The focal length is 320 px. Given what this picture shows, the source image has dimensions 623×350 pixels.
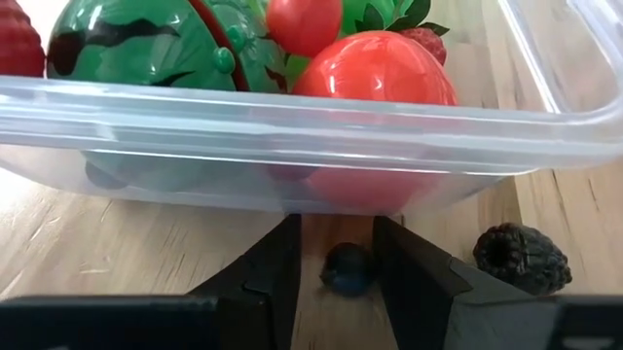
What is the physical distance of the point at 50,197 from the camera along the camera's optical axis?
0.096 metres

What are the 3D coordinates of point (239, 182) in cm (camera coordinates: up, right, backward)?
(-0.1, -1.9, -8.0)

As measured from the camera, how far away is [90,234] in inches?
3.60

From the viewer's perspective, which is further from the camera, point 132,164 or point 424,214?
point 424,214

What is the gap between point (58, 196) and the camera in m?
0.096

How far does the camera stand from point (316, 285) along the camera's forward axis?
0.300 feet

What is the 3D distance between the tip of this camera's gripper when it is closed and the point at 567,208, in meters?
0.080

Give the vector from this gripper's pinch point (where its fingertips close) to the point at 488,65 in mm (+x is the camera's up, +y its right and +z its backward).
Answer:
(70, 69, -32)

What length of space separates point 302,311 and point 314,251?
1.8cm

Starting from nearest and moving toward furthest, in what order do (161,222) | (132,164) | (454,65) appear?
(132,164)
(161,222)
(454,65)

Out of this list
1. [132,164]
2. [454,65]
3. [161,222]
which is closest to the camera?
[132,164]

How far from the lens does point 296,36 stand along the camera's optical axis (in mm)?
95

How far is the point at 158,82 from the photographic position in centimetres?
7.7

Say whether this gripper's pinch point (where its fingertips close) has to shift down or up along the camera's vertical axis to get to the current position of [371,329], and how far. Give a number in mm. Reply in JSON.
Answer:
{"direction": "down", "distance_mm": 23}

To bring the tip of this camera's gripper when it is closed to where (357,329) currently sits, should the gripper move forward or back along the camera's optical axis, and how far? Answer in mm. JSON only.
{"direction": "back", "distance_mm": 22}

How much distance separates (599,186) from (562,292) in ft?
0.158

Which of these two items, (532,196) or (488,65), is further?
(488,65)

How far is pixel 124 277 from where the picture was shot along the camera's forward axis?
8.7cm

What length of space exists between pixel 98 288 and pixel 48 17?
130 millimetres

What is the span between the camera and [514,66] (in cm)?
14.2

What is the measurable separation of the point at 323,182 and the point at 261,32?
4.8 centimetres

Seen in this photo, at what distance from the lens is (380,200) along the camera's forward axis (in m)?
0.087

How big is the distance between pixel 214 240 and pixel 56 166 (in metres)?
0.045

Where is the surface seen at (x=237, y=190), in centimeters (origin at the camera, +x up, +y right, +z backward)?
(-0.3, -2.1, -8.6)

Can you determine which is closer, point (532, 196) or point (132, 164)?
point (132, 164)

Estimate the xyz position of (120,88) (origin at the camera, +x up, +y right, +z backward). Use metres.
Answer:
(0.016, -0.035, -0.057)

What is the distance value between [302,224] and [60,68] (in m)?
0.077
